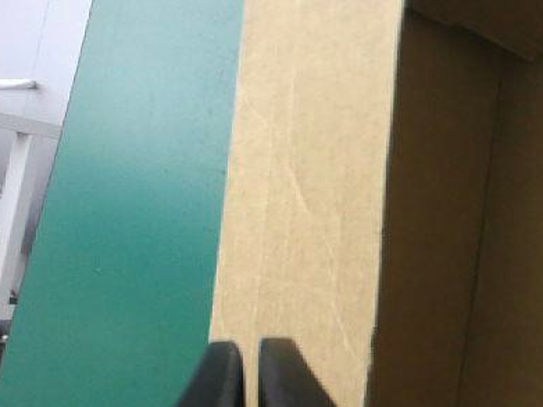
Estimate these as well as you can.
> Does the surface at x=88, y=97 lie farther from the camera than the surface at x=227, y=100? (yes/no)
yes
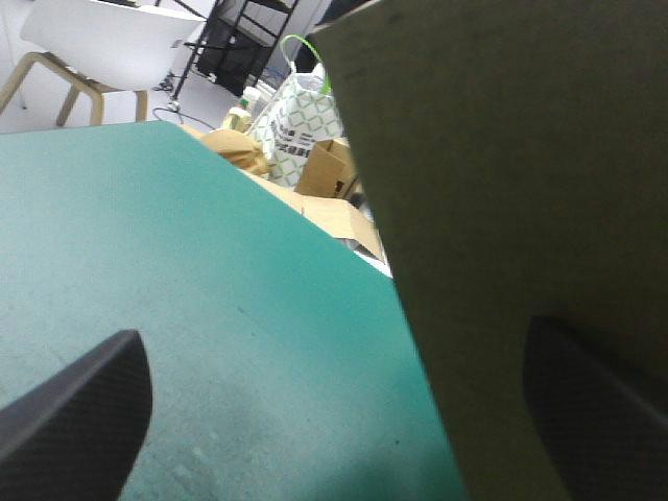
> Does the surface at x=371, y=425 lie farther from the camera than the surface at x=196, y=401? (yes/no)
yes
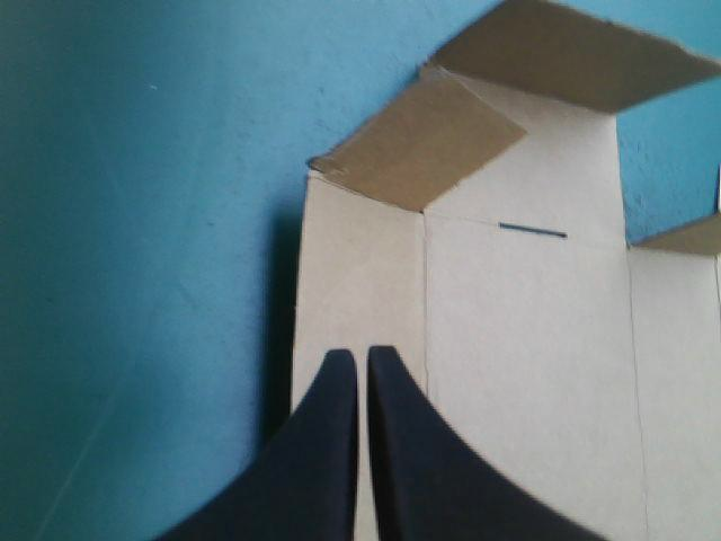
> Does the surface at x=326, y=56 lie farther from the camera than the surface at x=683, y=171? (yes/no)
no
